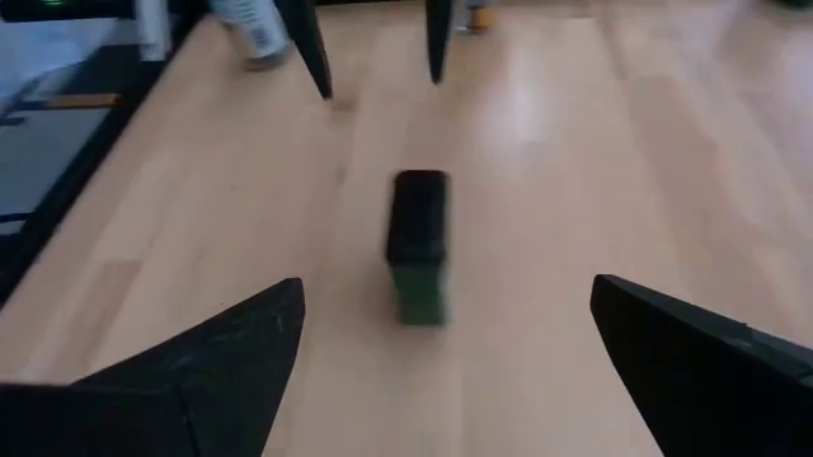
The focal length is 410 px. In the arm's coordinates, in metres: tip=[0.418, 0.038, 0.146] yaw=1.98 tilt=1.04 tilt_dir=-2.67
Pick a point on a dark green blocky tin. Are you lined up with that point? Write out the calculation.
Dark green blocky tin: pixel (416, 239)
Where the gripper would land if it went straight down: (450, 431)
Gap right in the picture ≈ -0.013 m
Gap up in the picture ≈ 0.066 m
Picture right, in the arm's axes = (cos(yaw), sin(yaw)) = (cos(1.98), sin(1.98)) = (-0.398, 0.917)
Picture up, in the arm's axes = (-sin(yaw), cos(yaw)) = (-0.917, -0.398)
Move = gap right × picture right + gap up × picture up = -0.013 × (-0.398, 0.917) + 0.066 × (-0.917, -0.398) = (-0.055, -0.038) m
New position = tip + move = (0.418, 0.038) + (-0.055, -0.038) = (0.363, 0.000) m
Length of the move = √((-0.055)² + (-0.038)²) = 0.067 m
Lined up (within 0.02 m)? 0.067 ≥ 0.02, so no
